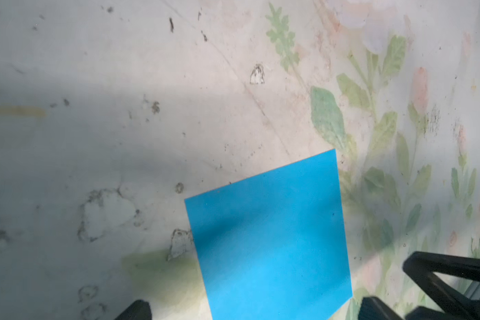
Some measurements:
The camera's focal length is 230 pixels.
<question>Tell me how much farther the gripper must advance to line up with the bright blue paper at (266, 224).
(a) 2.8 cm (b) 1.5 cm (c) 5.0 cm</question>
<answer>(c)</answer>
